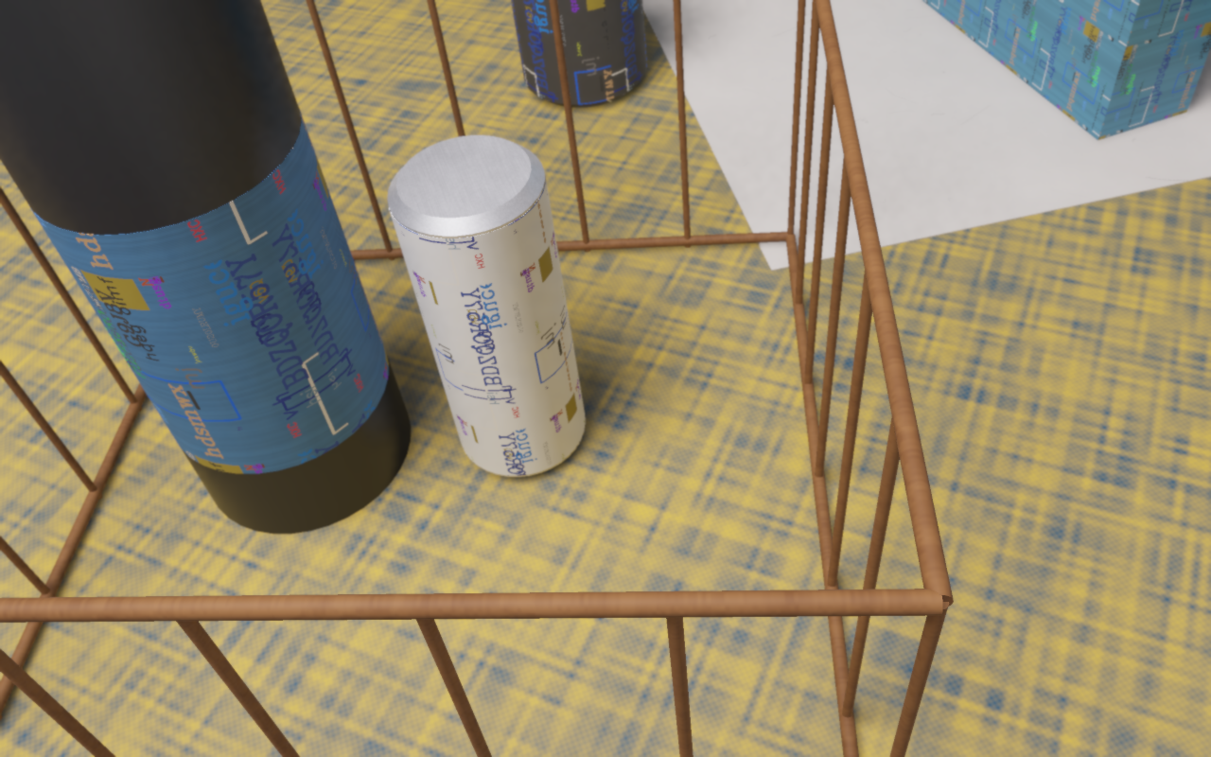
Straight-line distance, point (247, 36) to the can near (492, 299) in centimeters?
10.9 cm

Roughly how far is point (1026, 631) from point (964, 8) in the actual scene in centimeters?
40.0 cm

Point (247, 36) and point (521, 378): how much farther off is the second one in centimeters?
8.4 cm

Point (964, 8) or point (259, 260), which one's closer?
point (259, 260)

How far from point (748, 29) is point (521, 378) in centimeters?
36.4 cm

ok so point (748, 29) and the can near (492, 299), which one is further away from the camera in this shot
point (748, 29)

How far away from the viewer does point (1029, 726) sit in centimeters?
33.9 cm

How far is point (259, 260) from point (1029, 726) in centimeters?
28.9 cm

